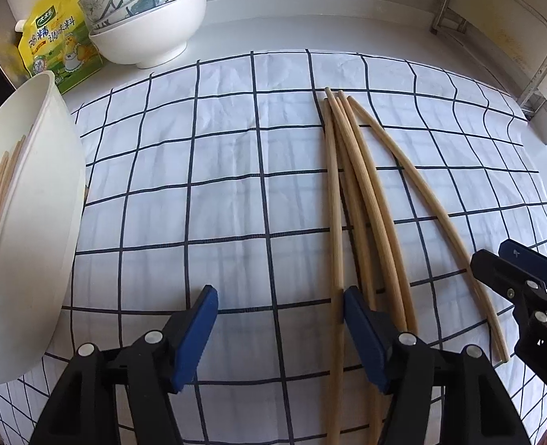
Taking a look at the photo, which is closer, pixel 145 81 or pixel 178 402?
pixel 178 402

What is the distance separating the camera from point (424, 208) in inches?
5.52

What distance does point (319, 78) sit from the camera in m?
0.175

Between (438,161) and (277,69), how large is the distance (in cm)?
14.7

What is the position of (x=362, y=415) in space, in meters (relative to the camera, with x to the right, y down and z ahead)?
(0.047, 0.105, 0.096)

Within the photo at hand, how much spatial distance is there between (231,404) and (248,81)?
0.223 metres

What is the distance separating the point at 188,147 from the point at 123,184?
55mm

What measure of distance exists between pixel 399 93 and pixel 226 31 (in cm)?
22.4

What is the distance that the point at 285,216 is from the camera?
0.140 m

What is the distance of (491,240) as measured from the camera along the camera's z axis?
12.9 centimetres

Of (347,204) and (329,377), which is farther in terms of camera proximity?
(347,204)

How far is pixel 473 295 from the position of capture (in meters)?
0.117

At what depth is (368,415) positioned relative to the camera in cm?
9.6

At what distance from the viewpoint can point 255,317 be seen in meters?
0.119

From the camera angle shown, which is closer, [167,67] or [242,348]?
[242,348]

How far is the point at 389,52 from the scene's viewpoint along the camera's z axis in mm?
222

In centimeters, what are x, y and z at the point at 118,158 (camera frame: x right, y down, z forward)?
(-12.3, -5.1, 16.1)
